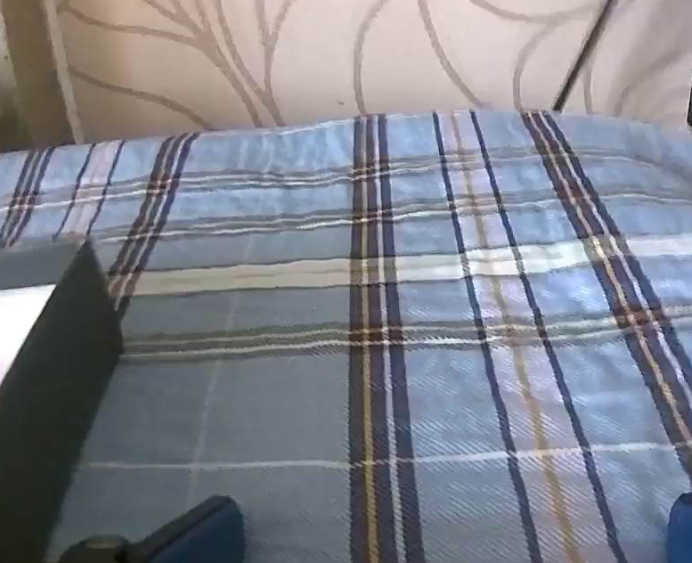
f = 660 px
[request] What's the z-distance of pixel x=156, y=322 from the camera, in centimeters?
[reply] 23.3
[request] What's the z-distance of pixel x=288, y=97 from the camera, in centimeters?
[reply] 47.9
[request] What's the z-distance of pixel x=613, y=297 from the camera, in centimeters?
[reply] 20.8
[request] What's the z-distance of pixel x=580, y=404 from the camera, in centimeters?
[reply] 17.2
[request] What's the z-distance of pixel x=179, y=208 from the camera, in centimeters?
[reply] 30.2
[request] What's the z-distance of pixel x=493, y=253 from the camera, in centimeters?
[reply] 23.8
